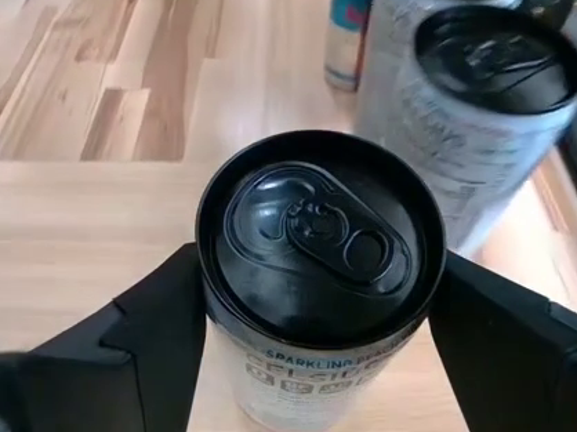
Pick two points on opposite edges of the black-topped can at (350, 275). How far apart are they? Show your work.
Actual size ≈ 4.9 cm
Endpoints: (207, 296), (442, 263)
Size in the image = √((442 − 207)² + (296 − 263)²) = 237 px
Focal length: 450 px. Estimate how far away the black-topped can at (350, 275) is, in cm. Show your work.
Distance from the camera = focal length × actual size ÷ size in the image = 450 × 4.9 ÷ 237 = 9.3 cm
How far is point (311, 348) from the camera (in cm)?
8.3
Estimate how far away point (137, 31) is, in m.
0.48
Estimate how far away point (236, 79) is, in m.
0.44
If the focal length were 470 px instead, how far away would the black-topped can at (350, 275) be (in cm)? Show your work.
Distance from the camera = focal length × actual size ÷ size in the image = 470 × 4.9 ÷ 237 = 9.7 cm
